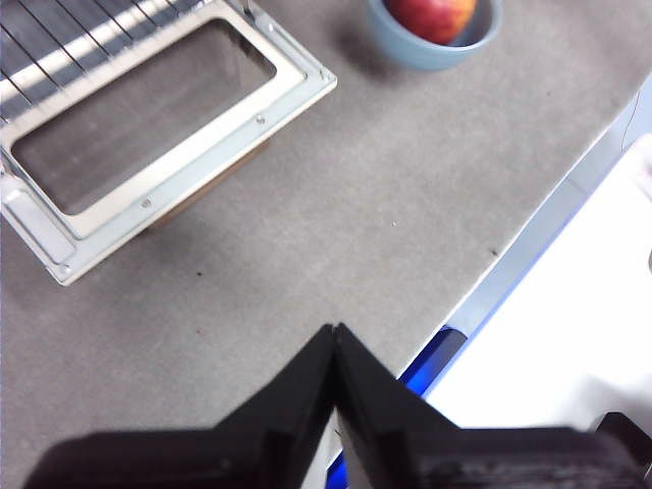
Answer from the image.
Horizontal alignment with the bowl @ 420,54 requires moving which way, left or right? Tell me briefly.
My answer: right.
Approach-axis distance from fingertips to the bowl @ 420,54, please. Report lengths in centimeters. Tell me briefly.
Around 35.2 cm to go.
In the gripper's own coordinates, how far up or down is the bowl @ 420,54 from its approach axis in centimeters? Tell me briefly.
Should be 8.6 cm up.
